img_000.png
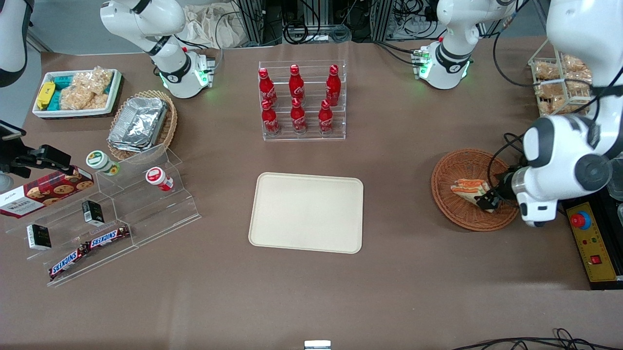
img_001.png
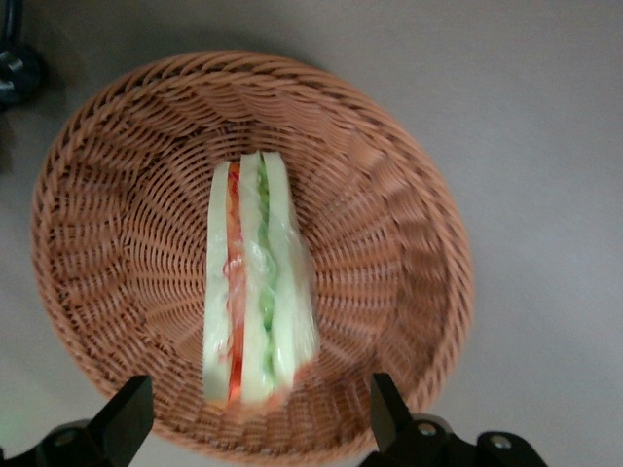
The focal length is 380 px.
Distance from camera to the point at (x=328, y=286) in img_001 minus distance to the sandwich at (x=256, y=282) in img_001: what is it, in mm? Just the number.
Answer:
72
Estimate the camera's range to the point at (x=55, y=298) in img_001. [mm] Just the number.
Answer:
245
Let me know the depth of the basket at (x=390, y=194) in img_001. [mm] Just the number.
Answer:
231
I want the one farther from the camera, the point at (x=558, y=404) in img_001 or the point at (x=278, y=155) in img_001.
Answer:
point at (x=558, y=404) in img_001
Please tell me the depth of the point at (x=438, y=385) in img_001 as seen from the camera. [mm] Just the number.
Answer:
230
